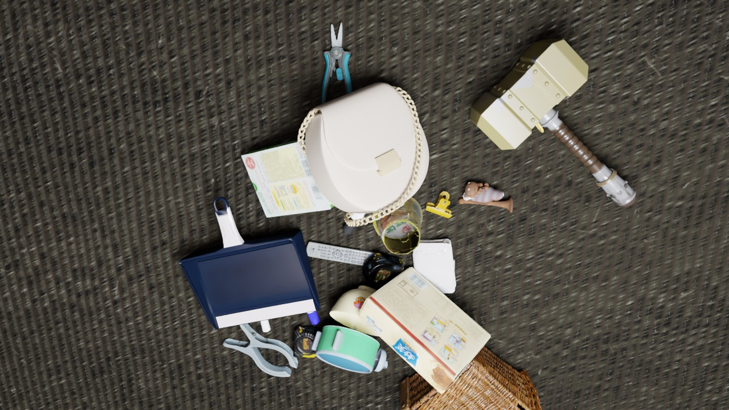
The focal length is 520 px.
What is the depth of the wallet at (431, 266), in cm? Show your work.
Edges: (445, 238), (445, 293)
True size ≈ 11.1 cm
Apparent size = 293 - 238 = 55 px
Distance from the camera = focal length * true size / apparent size = 520 * 11.1 / 55 = 104.9 cm
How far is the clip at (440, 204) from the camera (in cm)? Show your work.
Edges: (445, 191), (445, 218)
True size ≈ 5.3 cm
Apparent size = 218 - 191 = 27 px
Distance from the camera = focal length * true size / apparent size = 520 * 5.3 / 27 = 102.1 cm
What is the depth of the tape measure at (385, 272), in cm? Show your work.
Edges: (366, 284), (401, 259)
True size ≈ 8.6 cm
Apparent size = sqrt((401 - 366)^2 + (284 - 259)^2) = 43 px
Distance from the camera = focal length * true size / apparent size = 520 * 8.6 / 43 = 104.0 cm
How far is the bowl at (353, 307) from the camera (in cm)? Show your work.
Edges: (362, 285), (362, 332)
True size ≈ 9.5 cm
Apparent size = 332 - 285 = 47 px
Distance from the camera = focal length * true size / apparent size = 520 * 9.5 / 47 = 105.1 cm
